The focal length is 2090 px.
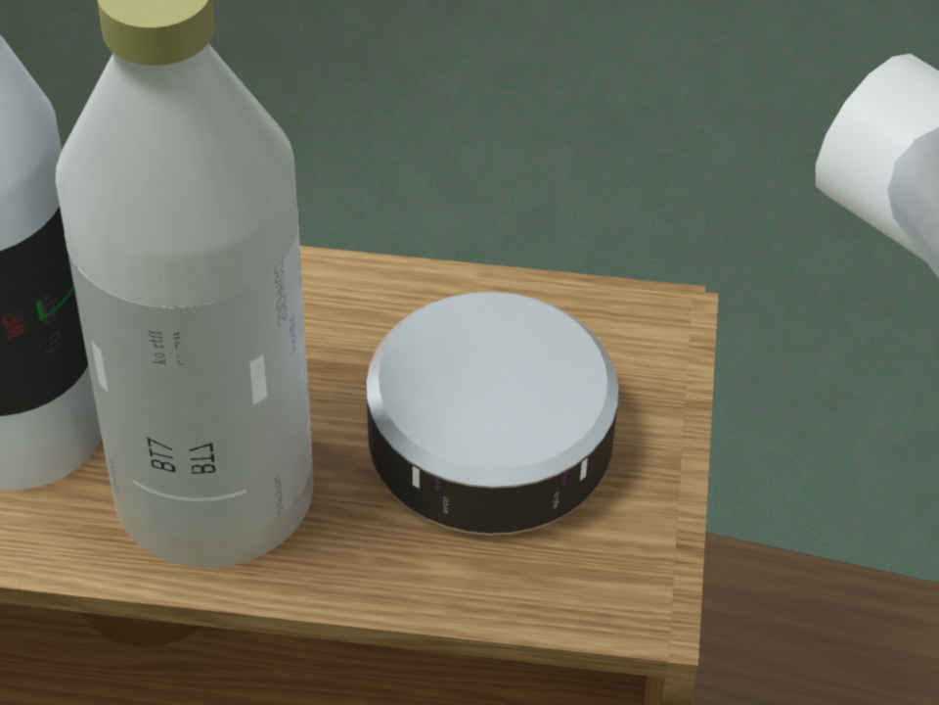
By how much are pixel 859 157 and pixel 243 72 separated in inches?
73.32

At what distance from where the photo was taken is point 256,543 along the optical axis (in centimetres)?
68.7

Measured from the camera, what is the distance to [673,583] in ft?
2.262

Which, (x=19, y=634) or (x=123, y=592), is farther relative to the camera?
(x=19, y=634)

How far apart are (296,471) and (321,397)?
62mm

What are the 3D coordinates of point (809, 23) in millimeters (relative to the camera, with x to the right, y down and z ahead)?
(428, -413, 2625)

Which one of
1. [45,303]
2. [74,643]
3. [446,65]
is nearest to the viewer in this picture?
[45,303]

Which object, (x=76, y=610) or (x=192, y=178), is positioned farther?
(x=76, y=610)

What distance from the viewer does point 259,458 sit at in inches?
25.84

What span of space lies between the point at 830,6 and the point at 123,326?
2163mm

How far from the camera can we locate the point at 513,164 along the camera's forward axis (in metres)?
2.450

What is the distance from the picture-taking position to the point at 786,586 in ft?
3.455

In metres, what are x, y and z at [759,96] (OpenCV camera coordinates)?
(0.353, -0.311, 2.535)

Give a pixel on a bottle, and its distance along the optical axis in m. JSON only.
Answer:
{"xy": [189, 291], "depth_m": 0.588}

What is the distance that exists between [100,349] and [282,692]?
249 mm

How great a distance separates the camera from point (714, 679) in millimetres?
1016

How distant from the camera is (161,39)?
54.2 cm

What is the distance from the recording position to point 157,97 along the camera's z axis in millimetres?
558
